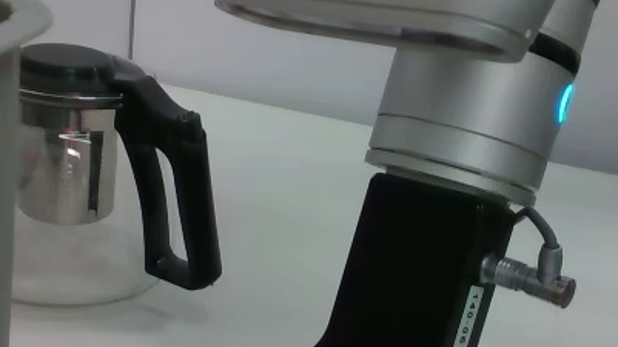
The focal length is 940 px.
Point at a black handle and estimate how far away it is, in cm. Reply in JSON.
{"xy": [151, 122], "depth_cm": 46.1}
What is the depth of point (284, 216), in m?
0.652
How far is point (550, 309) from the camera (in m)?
0.576
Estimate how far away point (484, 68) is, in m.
0.251
